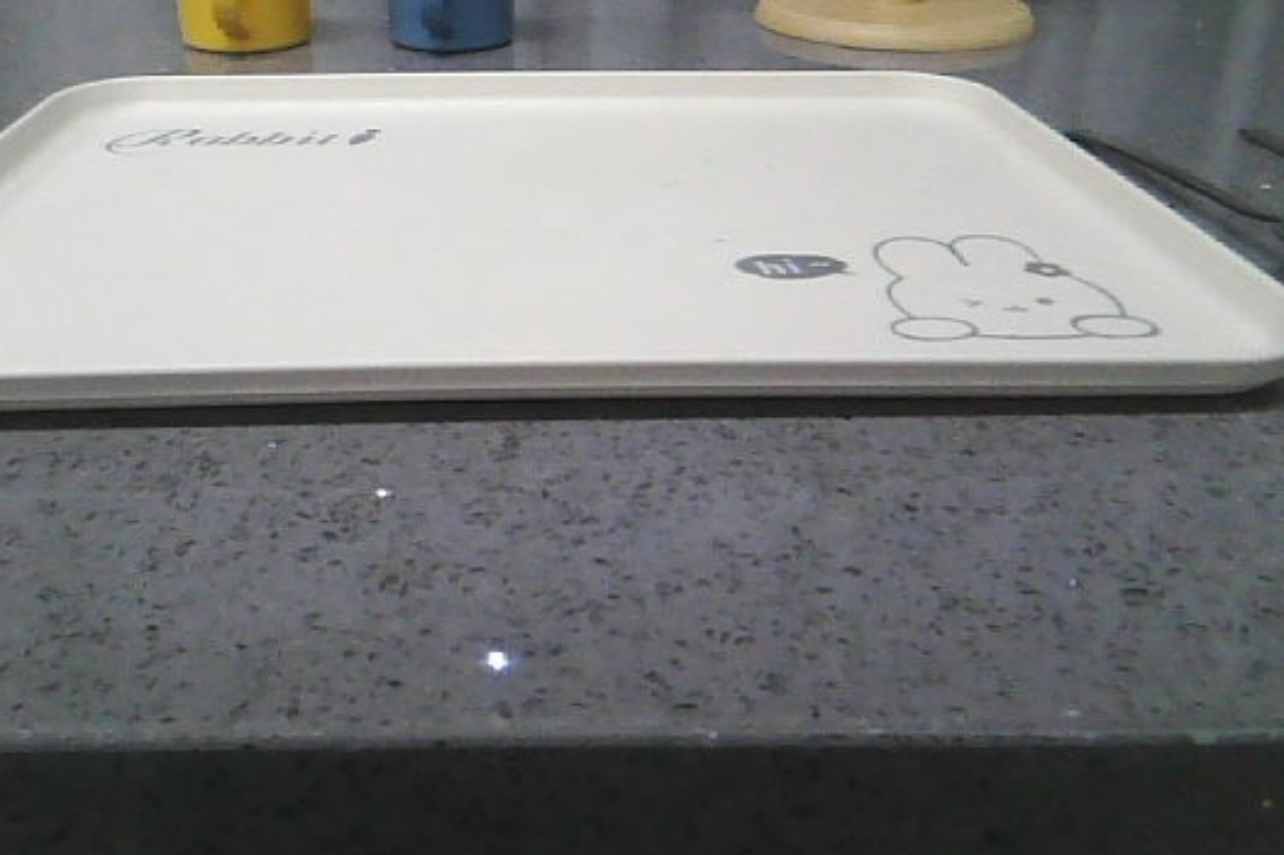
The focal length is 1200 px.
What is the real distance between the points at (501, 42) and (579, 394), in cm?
38.9
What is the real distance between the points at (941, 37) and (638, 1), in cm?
21.9
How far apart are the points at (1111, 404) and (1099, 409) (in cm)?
0.3
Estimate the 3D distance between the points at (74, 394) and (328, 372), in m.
0.057
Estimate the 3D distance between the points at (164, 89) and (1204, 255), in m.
0.389
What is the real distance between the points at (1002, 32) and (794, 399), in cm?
43.6
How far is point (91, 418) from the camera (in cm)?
27.3
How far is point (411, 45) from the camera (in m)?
0.618
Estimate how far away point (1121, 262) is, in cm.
35.5
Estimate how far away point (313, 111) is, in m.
0.503
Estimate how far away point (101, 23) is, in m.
0.781
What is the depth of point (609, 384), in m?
0.269
